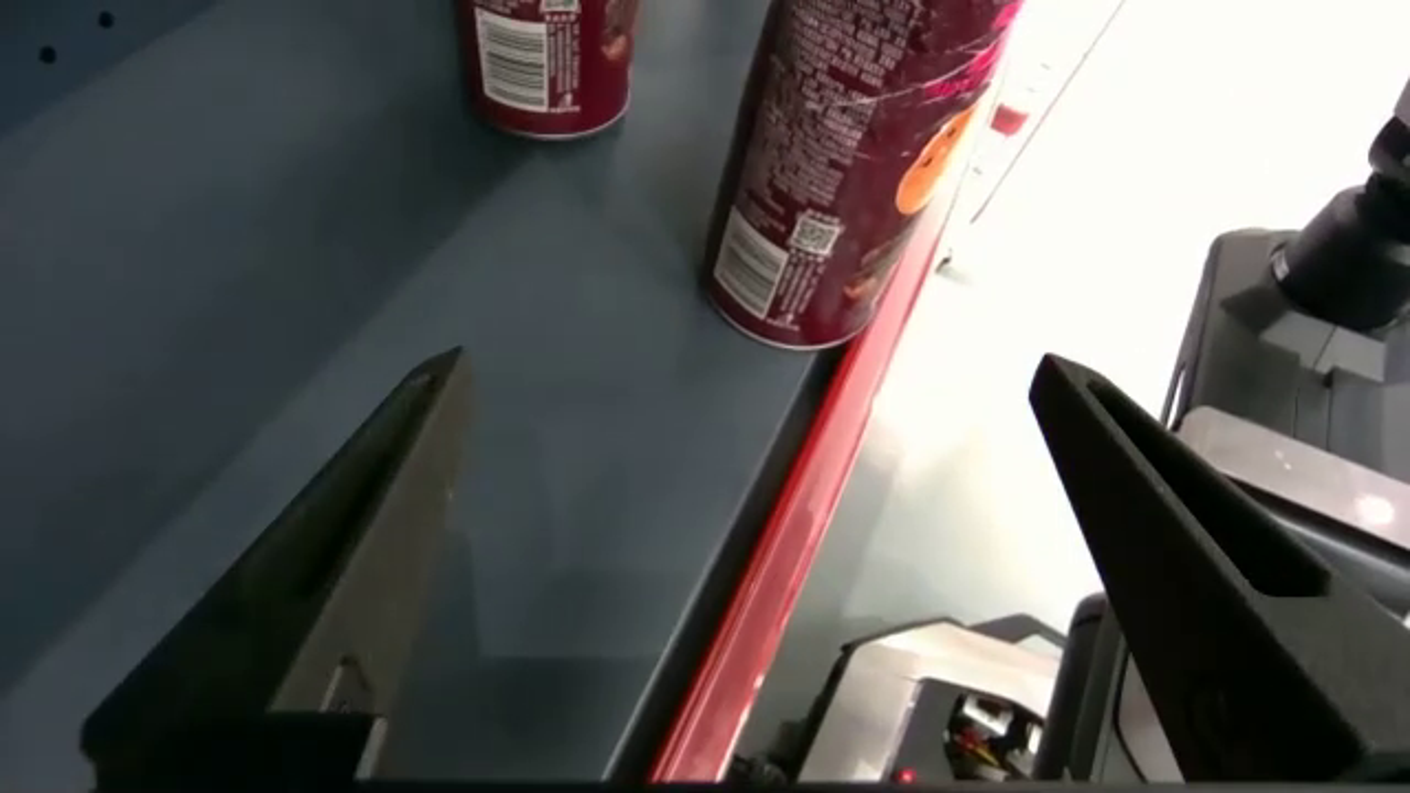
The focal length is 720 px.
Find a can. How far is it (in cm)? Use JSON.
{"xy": [877, 64], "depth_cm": 16.5}
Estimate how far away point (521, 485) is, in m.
0.215
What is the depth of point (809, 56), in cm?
17.2
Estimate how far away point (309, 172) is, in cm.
26.5
